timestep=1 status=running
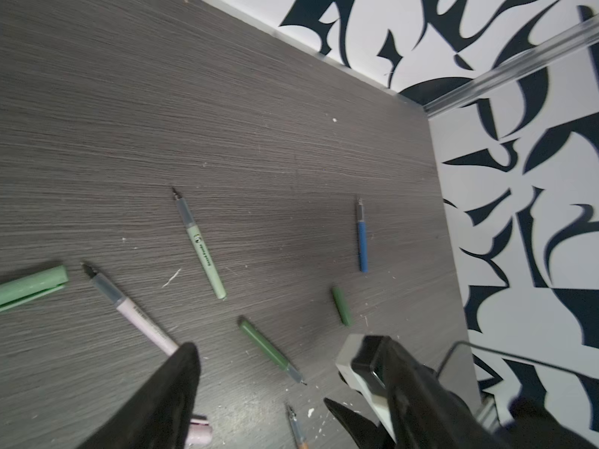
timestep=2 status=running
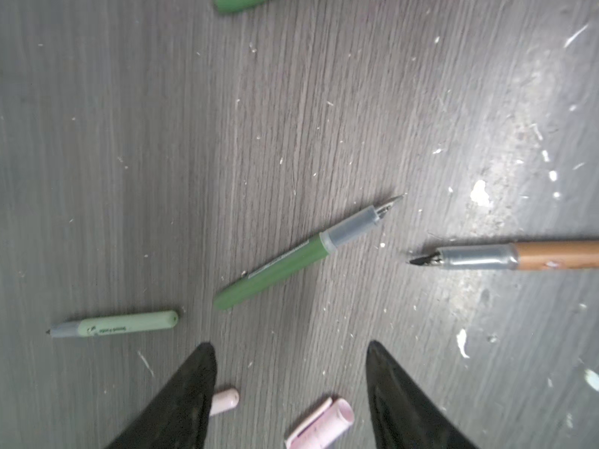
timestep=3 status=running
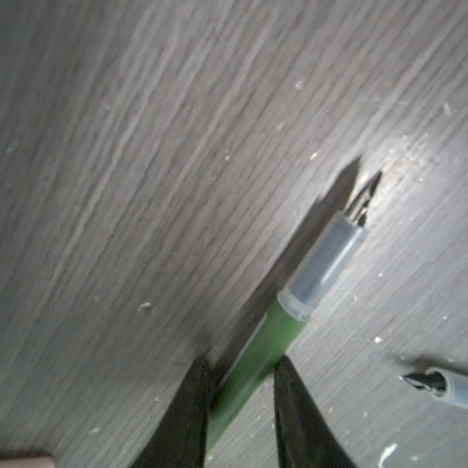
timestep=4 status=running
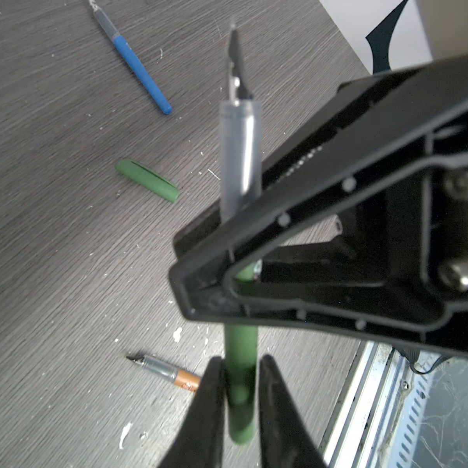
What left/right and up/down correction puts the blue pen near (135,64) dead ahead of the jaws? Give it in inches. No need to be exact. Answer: left by 4 inches, up by 4 inches
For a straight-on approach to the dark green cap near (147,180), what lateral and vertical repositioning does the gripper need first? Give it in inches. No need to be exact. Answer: left by 3 inches, up by 1 inch
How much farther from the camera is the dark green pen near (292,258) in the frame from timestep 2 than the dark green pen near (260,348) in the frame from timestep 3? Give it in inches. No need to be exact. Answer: 2 inches
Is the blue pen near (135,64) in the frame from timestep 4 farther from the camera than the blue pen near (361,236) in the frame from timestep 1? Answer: nope
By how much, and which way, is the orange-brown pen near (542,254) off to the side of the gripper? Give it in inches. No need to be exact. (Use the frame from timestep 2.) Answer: right by 4 inches
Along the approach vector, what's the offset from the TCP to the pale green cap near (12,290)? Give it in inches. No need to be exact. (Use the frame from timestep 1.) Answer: roughly 3 inches
